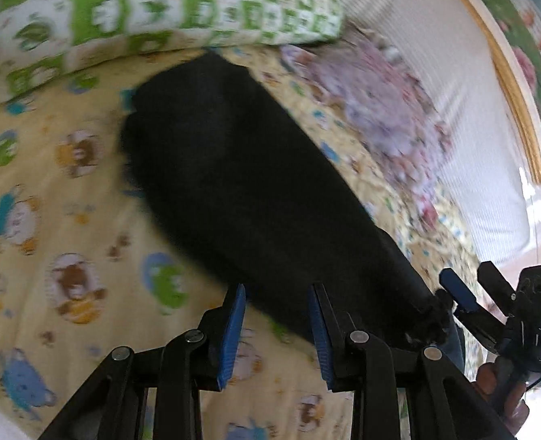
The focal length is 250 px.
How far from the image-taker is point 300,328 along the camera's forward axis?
0.507 ft

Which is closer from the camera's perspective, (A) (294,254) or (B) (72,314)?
(B) (72,314)

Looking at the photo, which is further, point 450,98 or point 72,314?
point 450,98

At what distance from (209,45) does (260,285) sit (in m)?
0.25

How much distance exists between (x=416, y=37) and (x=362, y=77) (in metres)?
0.23

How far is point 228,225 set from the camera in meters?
0.14

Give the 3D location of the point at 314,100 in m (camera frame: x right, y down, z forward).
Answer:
(0.064, -0.175, 0.332)

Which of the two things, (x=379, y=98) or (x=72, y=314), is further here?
(x=379, y=98)

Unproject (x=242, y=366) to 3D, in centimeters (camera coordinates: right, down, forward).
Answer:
(-1.6, 8.1, 12.2)

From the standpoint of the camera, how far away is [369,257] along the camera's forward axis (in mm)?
208

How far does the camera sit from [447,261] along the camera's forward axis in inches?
18.13

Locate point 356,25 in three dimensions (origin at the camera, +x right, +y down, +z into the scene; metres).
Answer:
(0.183, -0.423, 0.397)

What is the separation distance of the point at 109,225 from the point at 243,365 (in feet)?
0.34

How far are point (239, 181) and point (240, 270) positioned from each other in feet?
0.17

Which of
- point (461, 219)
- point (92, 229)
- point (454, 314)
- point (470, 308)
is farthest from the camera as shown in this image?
point (461, 219)

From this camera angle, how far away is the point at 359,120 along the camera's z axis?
0.38m

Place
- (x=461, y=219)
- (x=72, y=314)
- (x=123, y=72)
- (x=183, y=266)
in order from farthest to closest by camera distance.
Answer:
(x=461, y=219) > (x=123, y=72) > (x=183, y=266) > (x=72, y=314)

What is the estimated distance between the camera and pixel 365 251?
0.21 m

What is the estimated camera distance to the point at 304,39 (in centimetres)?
34.6

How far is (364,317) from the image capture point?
7.78 inches

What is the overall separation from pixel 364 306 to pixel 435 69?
1.833ft

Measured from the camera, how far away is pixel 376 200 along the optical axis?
1.092 feet
